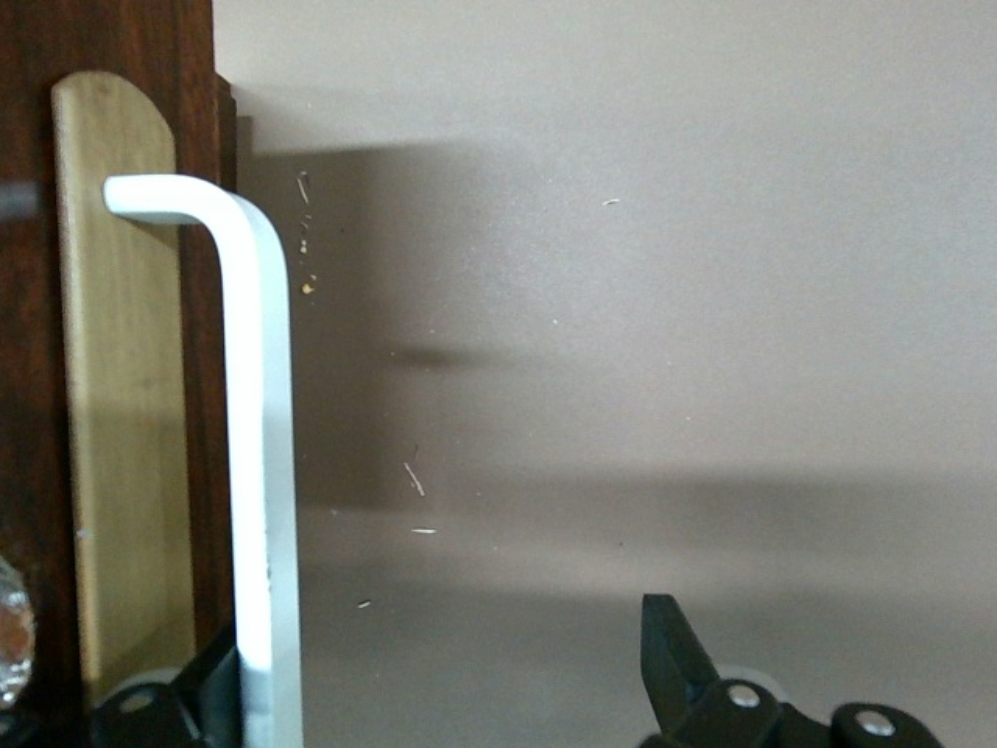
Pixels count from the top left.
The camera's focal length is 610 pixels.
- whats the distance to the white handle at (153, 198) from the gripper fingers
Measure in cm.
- The fingertips are 12.4 centimetres from the white handle at (153, 198).
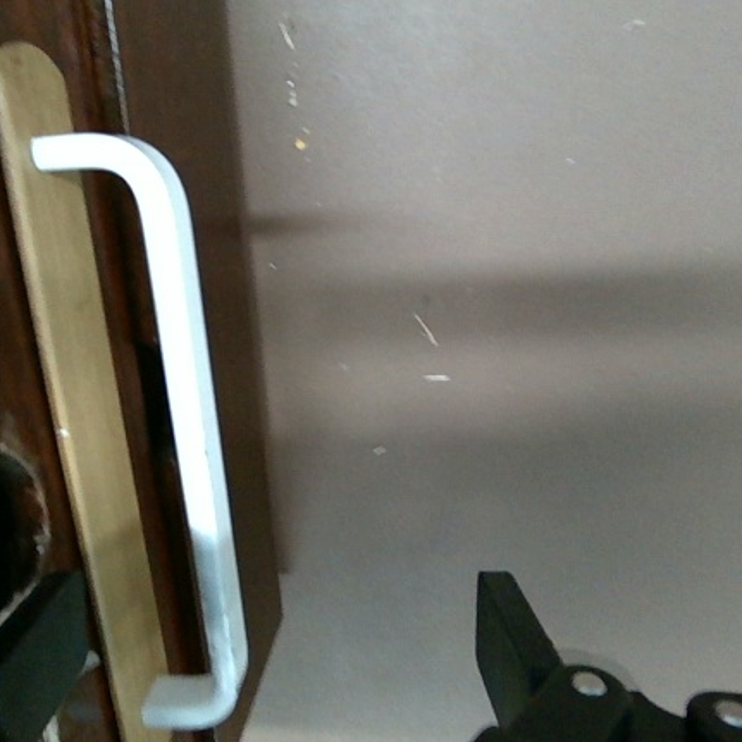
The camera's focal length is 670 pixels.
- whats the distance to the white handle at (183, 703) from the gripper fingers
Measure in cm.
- The fingertips are 5.2 centimetres from the white handle at (183, 703).
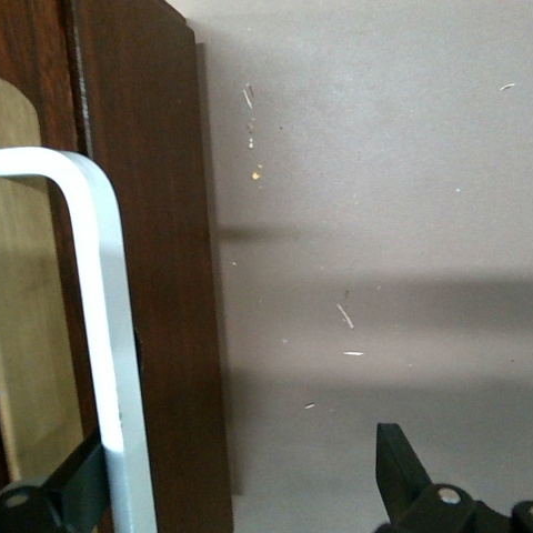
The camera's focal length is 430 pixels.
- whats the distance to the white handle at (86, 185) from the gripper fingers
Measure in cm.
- The fingertips are 10.7 centimetres from the white handle at (86, 185).
